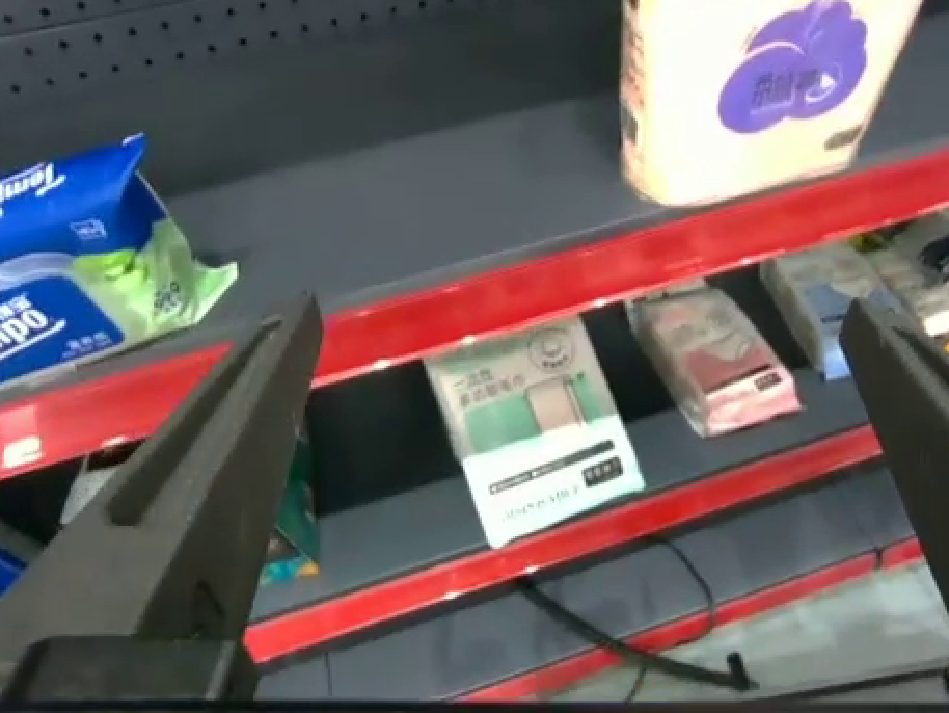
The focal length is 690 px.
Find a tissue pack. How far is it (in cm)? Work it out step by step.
Position in the image: (34, 269)
Endpoints: (2, 180), (63, 365)
Span in pixels = sqrt((63 - 2)^2 + (365 - 180)^2) = 195 px
Real span: about 9.6 cm
Depth = focal length * real span / span in pixels = 690 * 9.6 / 195 = 34.0 cm
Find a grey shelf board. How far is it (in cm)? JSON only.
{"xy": [486, 641], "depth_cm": 96.3}
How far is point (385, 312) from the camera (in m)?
0.39
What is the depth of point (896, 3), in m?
0.34
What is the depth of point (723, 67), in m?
0.34
